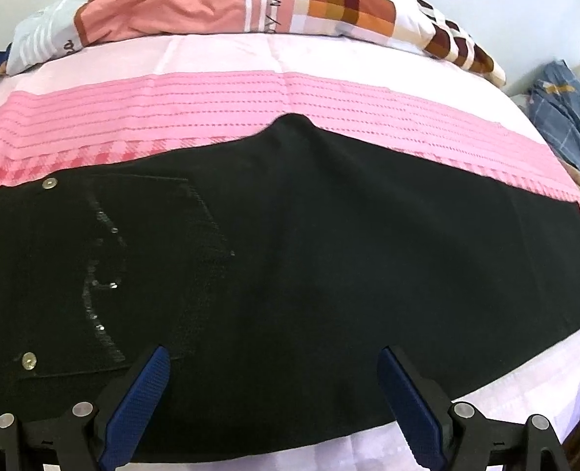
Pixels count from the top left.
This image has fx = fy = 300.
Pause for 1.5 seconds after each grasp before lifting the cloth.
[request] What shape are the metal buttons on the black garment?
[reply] Small and round
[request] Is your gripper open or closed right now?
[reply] Your gripper is open, with a wide gap between its two fingers.
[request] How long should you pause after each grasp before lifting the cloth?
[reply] You should pause for 1.5 seconds after each grasp.
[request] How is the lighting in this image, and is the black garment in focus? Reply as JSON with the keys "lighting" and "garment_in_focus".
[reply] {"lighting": "bright", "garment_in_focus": true}
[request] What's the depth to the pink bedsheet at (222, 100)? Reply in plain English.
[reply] The depth of the pink bedsheet at (222, 100) is 28.0 centimeters.
